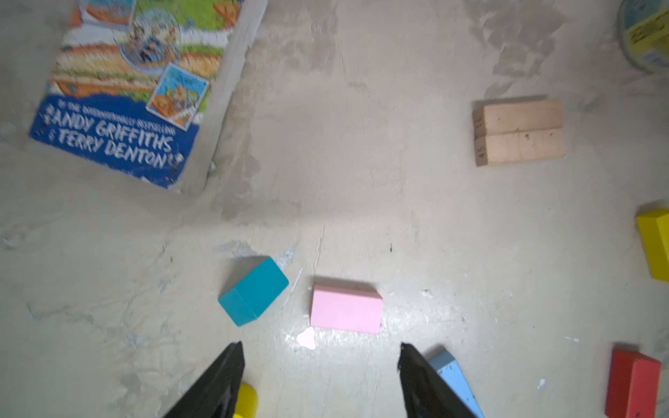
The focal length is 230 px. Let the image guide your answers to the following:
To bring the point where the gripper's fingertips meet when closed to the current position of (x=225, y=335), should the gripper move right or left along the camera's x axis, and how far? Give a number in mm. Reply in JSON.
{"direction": "left", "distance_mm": 84}

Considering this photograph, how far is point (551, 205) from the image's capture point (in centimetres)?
22.6

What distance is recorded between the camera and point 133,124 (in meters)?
0.18

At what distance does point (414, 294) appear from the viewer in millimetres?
217

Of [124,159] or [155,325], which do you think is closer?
[124,159]

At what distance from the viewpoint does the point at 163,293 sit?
8.06 inches

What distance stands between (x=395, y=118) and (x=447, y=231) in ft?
0.36

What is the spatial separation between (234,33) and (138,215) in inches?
6.45

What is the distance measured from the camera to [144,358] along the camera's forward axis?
0.20 meters

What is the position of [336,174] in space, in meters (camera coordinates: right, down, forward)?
(0.013, -0.024, 0.215)

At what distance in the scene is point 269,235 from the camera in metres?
0.21

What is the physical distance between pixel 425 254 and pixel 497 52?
195 mm

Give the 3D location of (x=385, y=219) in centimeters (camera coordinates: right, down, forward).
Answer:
(6.0, 1.5, 21.7)

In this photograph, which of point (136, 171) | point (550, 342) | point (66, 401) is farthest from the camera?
point (550, 342)

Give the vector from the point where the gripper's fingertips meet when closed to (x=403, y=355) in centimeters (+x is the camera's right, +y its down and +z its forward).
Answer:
(3.1, 0.3, -0.7)

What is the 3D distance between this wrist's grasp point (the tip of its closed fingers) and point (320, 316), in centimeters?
11.0

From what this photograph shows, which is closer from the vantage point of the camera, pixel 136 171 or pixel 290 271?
pixel 136 171

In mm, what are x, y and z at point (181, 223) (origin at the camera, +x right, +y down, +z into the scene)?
(-123, 18, 207)

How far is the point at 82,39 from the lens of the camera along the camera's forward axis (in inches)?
7.18

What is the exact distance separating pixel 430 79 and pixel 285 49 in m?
0.14

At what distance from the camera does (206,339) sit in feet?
0.68

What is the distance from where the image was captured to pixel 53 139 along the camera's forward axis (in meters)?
0.18

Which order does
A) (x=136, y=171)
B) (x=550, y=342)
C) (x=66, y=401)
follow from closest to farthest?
(x=136, y=171)
(x=66, y=401)
(x=550, y=342)

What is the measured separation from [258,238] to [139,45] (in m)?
0.17

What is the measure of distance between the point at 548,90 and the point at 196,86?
1.053 feet

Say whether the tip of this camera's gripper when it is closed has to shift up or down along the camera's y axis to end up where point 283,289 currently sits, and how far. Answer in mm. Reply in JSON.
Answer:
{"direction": "down", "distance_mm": 20}

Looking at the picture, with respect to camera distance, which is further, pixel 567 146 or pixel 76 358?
pixel 567 146
